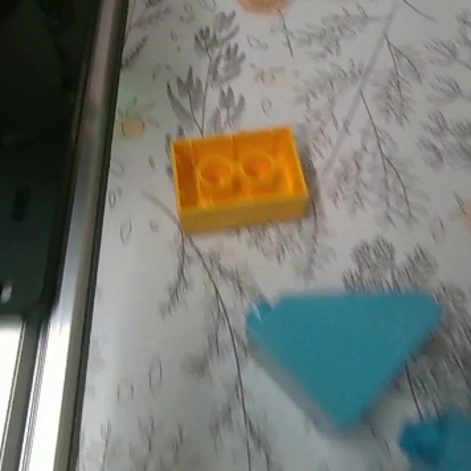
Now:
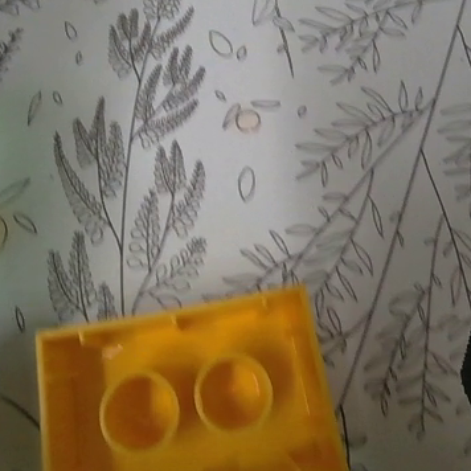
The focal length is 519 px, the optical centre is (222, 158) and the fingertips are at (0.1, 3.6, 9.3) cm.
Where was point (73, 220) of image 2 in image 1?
[177, 120]
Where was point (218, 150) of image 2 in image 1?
[252, 90]
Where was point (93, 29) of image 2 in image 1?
[185, 35]
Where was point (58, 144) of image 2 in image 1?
[169, 87]
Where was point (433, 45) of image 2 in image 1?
[370, 42]
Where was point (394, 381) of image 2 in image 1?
[340, 191]
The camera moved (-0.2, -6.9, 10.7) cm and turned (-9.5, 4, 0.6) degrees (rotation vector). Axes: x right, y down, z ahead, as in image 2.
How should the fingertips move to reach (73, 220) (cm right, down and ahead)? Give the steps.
In image 1: (177, 120)
Lens distortion: small
Corrected for the turn = (177, 120) rotated by (9.5, -4, -0.6) degrees = (138, 32)
Parallax in y = 32 - 220 = -188 px
Pixels from centre = 32 - 158 = -126 px
Depth = (focal length × move down - pixels from centre × move ahead) / parallax = (519 × (-6.9) - (-126) × 10.7) / (-188) = (-3581.1 - (-1348.2)) / (-188) = -2232.9 / (-188) = 11.9 cm
Right of the camera = (x - centre x) × depth / focal length = (73 - 222) × 11.9 / 519 = -3.4 cm
Down from the camera = (y - centre y) × depth / focal length = (220 - 158) × 11.9 / 519 = 1.4 cm
Offset = (right, down, depth) - fingertips = (-3.4, 1.4, 11.9) - (0.1, 3.6, 9.3) = (-3.5, -2.2, 2.6) cm
Would the fingertips close on that exact spot? no
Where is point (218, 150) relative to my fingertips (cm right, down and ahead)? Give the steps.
In image 1: (252, 90)
Lens distortion: small
Corrected for the turn = (252, 90) rotated by (9.5, -4, -0.6) degrees = (215, 0)
Parallax in y = 0 - 150 = -150 px
Pixels from centre = 0 - 158 = -158 px
Depth = (focal length × move down - pixels from centre × move ahead) / parallax = (519 × (-6.9) - (-158) × 10.7) / (-150) = (-3581.1 - (-1690.6)) / (-150) = -1890.5 / (-150) = 12.6 cm
Right of the camera = (x - centre x) × depth / focal length = (218 - 222) × 12.6 / 519 = -0.1 cm
Down from the camera = (y - centre y) × depth / focal length = (150 - 158) × 12.6 / 519 = -0.2 cm
Offset = (right, down, depth) - fingertips = (-0.1, -0.2, 12.6) - (0.1, 3.6, 9.3) = (-0.2, -3.8, 3.3) cm
Would the fingertips close on that exact spot? no
